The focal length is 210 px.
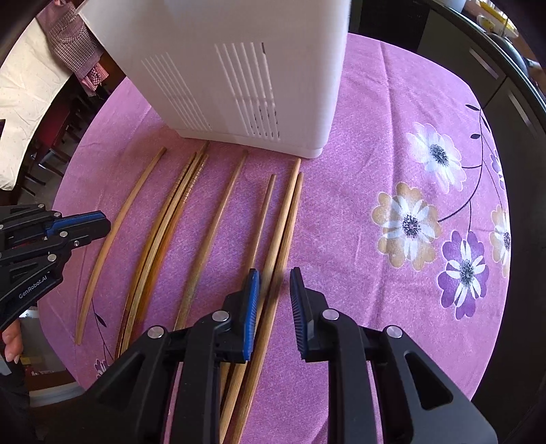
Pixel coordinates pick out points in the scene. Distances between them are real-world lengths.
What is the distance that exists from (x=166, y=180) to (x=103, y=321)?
0.15 m

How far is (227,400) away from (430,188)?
0.750 ft

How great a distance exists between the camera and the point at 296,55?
6.5cm

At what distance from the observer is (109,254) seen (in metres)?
0.15

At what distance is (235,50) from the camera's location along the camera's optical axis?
0.07 metres

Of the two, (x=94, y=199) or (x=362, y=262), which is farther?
(x=94, y=199)

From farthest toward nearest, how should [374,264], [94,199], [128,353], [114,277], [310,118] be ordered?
[94,199]
[114,277]
[374,264]
[310,118]
[128,353]

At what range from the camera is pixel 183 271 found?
14.3 centimetres

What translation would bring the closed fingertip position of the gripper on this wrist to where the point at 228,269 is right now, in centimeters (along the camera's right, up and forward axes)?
(-3.0, 0.7, 1.0)

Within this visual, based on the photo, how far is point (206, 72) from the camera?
85 mm

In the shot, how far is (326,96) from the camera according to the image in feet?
0.28

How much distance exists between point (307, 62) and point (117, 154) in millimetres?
227

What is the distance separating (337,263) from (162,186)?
15.3 centimetres

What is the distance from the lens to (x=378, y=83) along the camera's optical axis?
0.551 ft

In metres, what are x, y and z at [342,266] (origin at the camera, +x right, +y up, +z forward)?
(0.047, -0.027, 0.131)

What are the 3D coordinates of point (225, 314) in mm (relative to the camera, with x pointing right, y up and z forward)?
(-19, -36, 79)

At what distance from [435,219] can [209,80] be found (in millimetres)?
183

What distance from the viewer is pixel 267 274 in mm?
133

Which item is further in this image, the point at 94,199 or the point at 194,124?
the point at 94,199

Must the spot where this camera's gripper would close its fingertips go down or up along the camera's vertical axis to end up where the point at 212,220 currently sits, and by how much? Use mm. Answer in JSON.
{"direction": "up", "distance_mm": 40}

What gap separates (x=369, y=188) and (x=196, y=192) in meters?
0.13

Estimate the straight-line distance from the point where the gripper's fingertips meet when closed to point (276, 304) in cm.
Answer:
1.5

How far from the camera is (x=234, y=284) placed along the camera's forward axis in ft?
0.45

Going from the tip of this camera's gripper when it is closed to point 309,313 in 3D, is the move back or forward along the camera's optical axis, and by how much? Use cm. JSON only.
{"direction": "back", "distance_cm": 4.7}

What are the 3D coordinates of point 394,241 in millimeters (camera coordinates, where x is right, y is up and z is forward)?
(87, -11, 130)

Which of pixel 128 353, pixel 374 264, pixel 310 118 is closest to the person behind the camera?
pixel 128 353

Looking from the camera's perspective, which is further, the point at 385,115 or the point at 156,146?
the point at 156,146
